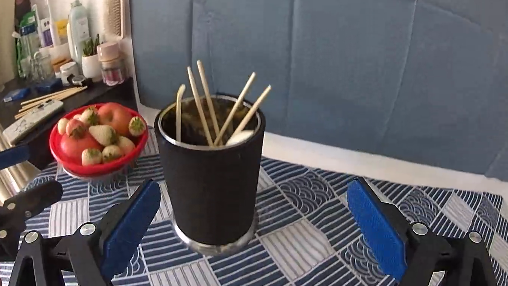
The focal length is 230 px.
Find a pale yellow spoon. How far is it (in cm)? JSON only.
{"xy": [179, 109], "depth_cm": 23.6}
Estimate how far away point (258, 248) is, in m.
0.258
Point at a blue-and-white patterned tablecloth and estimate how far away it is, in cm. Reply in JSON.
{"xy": [289, 272], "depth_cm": 22.8}
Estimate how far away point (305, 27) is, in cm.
35.5
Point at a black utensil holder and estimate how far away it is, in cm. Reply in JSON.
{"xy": [213, 177], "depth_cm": 19.0}
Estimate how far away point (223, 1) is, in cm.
38.1
